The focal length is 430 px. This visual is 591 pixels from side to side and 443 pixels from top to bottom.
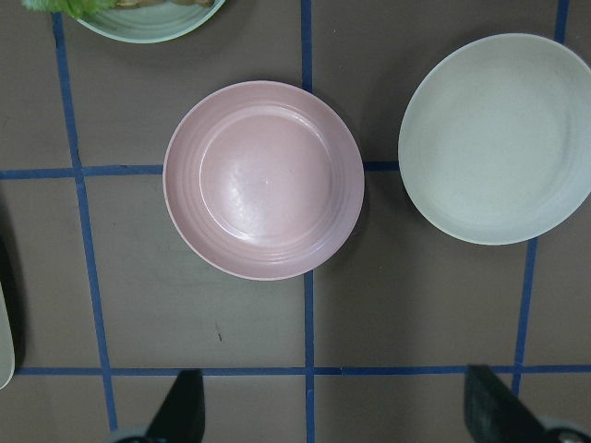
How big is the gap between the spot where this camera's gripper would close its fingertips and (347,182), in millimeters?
301

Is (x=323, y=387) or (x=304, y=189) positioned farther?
(x=323, y=387)

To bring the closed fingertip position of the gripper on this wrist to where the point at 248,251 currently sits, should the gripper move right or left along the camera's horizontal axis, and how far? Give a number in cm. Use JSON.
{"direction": "left", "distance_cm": 6.5}

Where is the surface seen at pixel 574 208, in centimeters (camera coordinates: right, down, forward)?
(27.5, -1.5, 42.4)

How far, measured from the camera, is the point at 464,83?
1.356ft

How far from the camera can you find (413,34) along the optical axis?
0.413m

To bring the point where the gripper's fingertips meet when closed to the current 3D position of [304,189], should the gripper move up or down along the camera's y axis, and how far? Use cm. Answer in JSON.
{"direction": "up", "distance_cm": 9.3}

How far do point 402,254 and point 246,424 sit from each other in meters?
0.282

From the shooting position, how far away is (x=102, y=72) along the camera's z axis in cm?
42.8

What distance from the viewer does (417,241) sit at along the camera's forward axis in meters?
0.464

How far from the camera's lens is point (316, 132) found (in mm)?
435

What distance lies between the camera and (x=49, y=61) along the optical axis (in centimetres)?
42.6

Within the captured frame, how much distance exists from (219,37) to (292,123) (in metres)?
0.109

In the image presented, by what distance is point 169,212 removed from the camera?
434 mm

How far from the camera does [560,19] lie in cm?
40.6

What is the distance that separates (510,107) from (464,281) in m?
0.187

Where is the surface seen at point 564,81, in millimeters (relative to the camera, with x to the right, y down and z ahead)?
(252, -134, 403)

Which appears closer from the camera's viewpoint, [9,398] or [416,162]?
[416,162]

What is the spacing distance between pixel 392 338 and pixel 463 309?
85 millimetres

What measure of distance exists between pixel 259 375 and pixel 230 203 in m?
0.210

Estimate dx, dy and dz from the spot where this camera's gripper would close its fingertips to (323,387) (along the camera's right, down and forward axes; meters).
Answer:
(0.018, 0.138, 0.349)

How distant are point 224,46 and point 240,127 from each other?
0.260ft

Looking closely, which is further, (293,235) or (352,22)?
(293,235)

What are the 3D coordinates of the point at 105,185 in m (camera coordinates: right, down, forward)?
(-0.205, -0.041, 0.456)

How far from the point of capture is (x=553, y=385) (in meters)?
0.502
